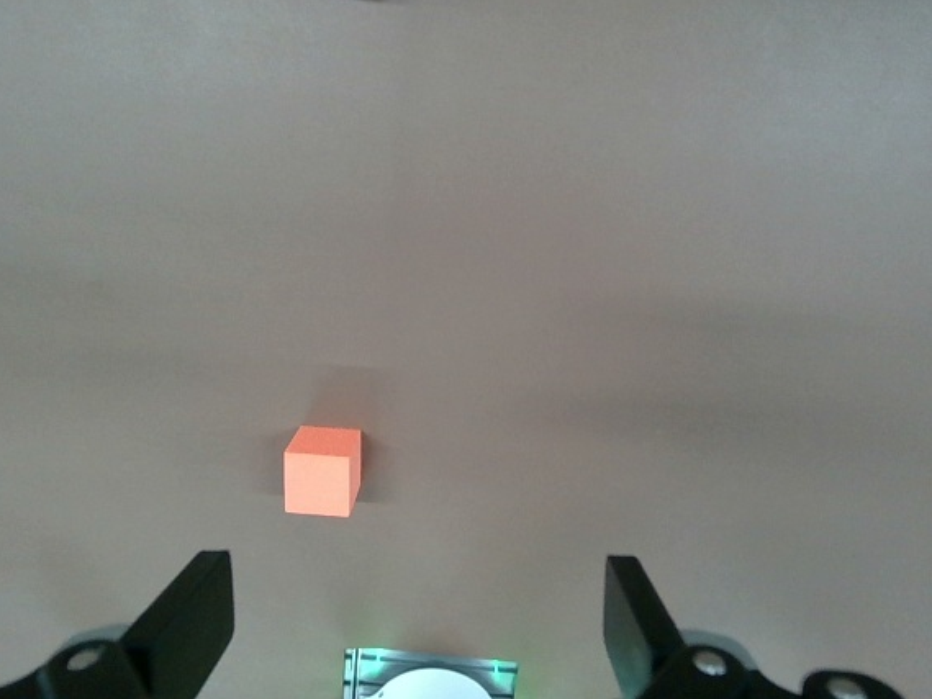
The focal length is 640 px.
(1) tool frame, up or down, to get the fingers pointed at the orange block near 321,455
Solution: Down
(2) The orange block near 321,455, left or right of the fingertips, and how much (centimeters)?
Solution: 11.7 cm left
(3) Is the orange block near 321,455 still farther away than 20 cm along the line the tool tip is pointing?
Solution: Yes
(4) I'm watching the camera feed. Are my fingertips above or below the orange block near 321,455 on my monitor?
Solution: Below
